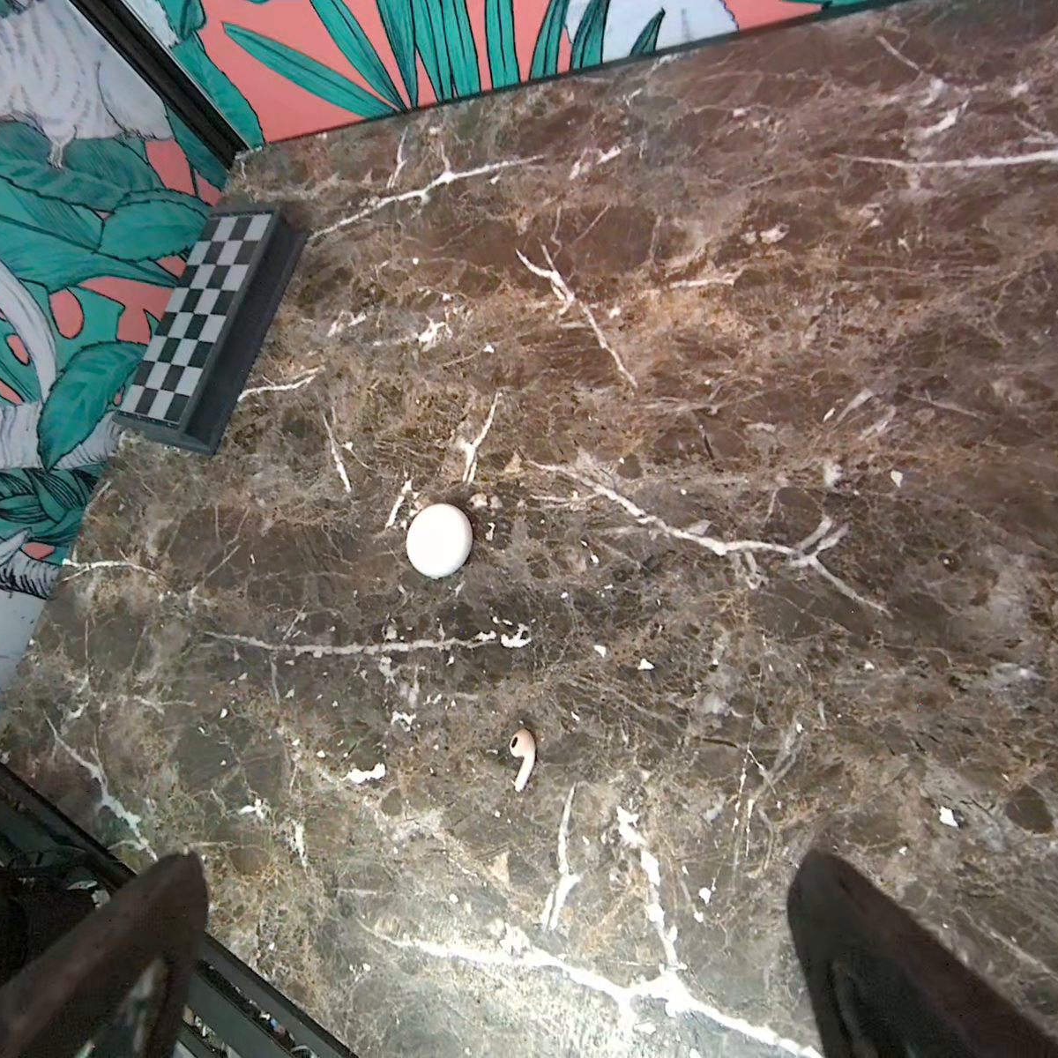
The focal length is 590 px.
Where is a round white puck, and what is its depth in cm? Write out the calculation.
Position in the image: (439, 540)
Edge pixels: (422, 574), (456, 506)
Span in the image = √((456 - 422)² + (574 - 506)²) = 76 px
Real span ≈ 5.0 cm
Depth = focal length × real span / span in the image = 590 × 5.0 / 76 = 38.8 cm
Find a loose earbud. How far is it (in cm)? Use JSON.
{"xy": [526, 753], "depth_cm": 35.5}
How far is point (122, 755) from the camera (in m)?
0.520
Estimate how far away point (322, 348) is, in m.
0.563
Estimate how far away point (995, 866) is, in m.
0.257
